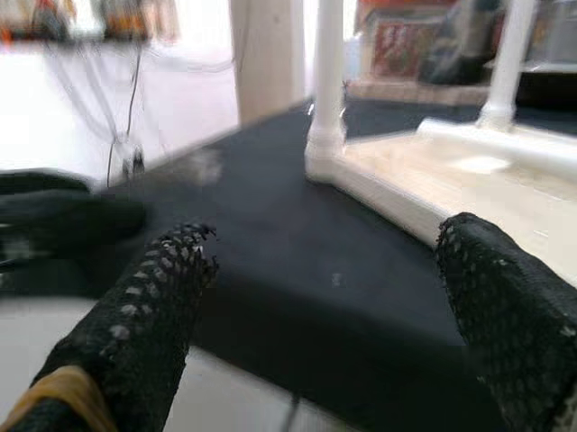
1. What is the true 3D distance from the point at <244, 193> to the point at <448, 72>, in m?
0.772 meters
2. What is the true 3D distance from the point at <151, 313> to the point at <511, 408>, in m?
0.069 meters
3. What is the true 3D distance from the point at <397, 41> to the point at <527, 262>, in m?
1.036 meters
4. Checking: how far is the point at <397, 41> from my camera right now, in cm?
96.8 centimeters
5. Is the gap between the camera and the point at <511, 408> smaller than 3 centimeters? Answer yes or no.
No
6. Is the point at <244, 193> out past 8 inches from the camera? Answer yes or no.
Yes
